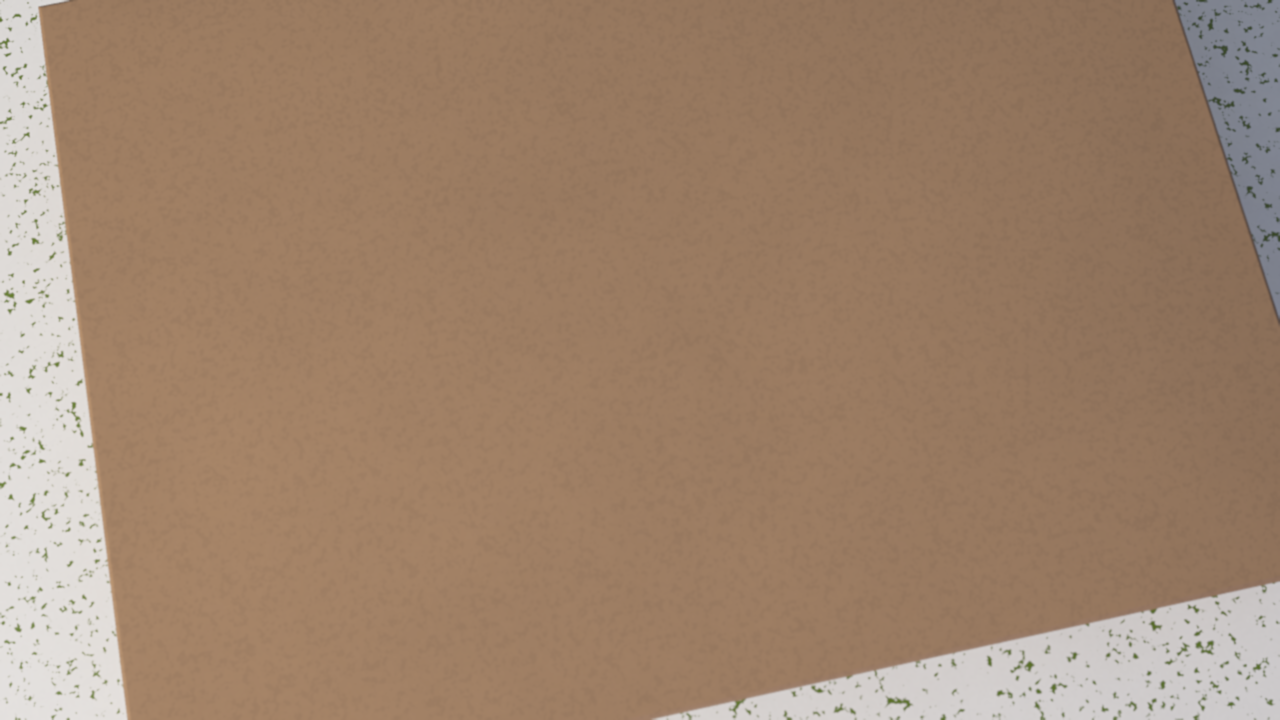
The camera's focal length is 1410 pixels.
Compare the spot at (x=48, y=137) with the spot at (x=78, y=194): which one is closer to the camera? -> the spot at (x=78, y=194)
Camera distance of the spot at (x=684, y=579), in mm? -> 201 millimeters
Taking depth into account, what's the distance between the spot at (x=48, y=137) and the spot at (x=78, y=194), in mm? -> 40 millimeters
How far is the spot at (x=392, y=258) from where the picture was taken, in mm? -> 212 millimeters
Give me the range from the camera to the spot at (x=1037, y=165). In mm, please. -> 214 millimeters
